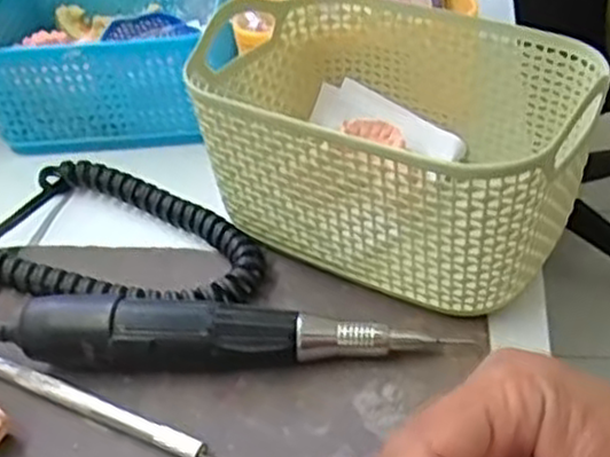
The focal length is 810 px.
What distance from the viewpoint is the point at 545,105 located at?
36.7 centimetres

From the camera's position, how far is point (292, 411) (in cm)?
30.4

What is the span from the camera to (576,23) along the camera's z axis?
49.91 inches

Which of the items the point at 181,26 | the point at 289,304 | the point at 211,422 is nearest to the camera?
the point at 211,422

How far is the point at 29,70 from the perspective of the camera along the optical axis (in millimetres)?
431

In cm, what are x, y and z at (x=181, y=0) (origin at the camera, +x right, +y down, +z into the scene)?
(-7.7, -14.5, 52.7)

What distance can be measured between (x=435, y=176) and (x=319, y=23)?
6.18 inches

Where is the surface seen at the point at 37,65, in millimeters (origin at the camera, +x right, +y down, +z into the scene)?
(-136, -83, 429)

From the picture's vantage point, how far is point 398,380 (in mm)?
311

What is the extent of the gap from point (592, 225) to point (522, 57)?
1.143m

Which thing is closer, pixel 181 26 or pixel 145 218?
pixel 145 218

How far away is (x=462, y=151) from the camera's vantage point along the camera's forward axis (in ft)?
1.330

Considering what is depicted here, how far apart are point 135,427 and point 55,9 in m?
0.324

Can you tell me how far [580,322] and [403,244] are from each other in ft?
3.886

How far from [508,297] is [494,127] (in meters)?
0.105

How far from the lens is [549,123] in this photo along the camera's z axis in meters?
0.369

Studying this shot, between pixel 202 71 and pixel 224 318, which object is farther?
pixel 202 71

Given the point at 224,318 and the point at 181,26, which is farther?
the point at 181,26

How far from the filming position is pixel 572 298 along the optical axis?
1.435 m

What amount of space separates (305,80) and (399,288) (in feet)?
0.463

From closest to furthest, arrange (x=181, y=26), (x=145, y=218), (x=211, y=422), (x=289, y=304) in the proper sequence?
1. (x=211, y=422)
2. (x=289, y=304)
3. (x=145, y=218)
4. (x=181, y=26)

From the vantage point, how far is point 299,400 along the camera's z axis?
0.309 meters

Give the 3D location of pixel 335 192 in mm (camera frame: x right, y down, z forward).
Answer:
(12, -14, 316)
